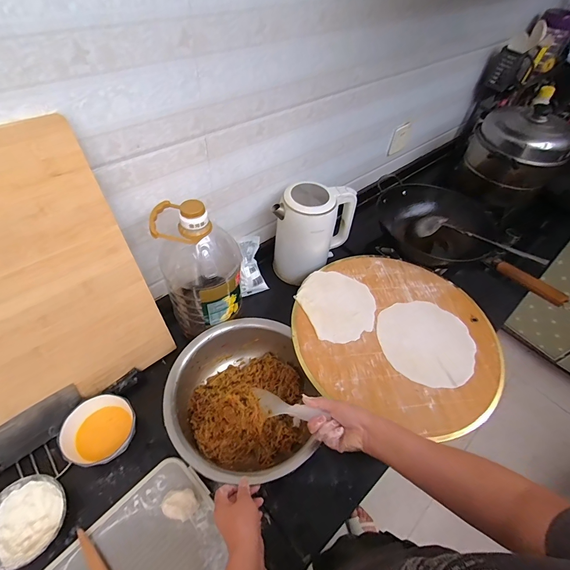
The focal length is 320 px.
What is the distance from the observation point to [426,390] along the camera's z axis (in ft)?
2.088

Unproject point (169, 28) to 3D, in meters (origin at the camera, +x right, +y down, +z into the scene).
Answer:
(-0.167, -0.371, 0.467)

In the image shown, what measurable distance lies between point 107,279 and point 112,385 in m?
0.255

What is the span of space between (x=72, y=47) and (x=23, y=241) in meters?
0.264

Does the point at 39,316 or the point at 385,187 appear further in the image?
the point at 385,187

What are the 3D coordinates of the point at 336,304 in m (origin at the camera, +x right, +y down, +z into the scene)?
(0.121, 0.045, 0.751)

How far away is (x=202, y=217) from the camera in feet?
1.828

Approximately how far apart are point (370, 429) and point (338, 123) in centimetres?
75.3

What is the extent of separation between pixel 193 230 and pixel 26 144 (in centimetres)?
24.3

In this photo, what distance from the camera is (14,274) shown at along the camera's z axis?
1.539ft

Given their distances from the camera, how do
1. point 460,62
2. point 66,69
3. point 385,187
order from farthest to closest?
point 460,62 → point 385,187 → point 66,69

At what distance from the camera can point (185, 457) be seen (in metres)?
0.555

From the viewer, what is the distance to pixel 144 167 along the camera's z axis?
0.564m

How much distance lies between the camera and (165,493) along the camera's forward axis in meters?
0.574

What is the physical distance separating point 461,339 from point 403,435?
0.355 meters

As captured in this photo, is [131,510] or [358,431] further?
[131,510]

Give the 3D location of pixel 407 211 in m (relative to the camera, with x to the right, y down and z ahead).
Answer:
(0.380, -0.226, 1.002)

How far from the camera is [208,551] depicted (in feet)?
1.744

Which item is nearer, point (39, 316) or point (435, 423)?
point (39, 316)

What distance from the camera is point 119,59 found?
0.446m

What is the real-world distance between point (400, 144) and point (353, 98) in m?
0.366

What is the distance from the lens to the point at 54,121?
428mm

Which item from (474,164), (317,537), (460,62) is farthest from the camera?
(460,62)
